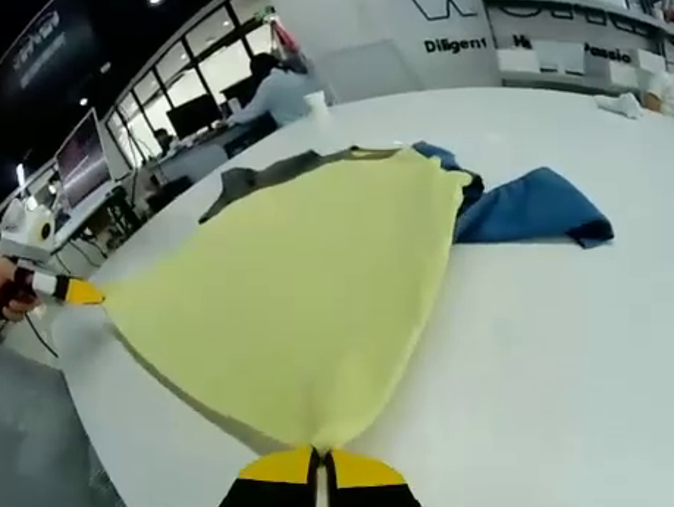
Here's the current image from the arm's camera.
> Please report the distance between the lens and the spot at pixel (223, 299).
9.7in
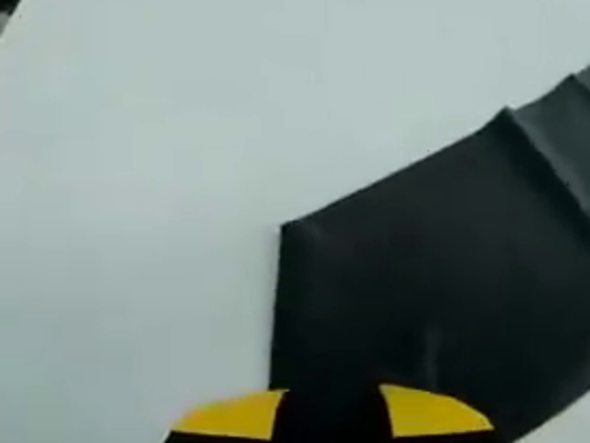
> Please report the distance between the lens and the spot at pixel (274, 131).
8.1in
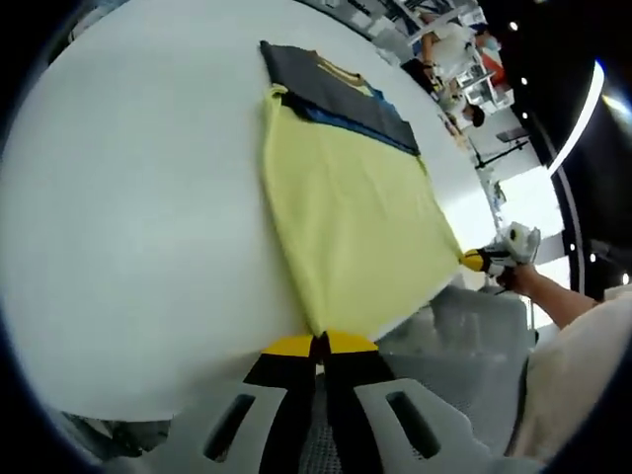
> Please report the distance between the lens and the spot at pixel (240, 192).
5.7in
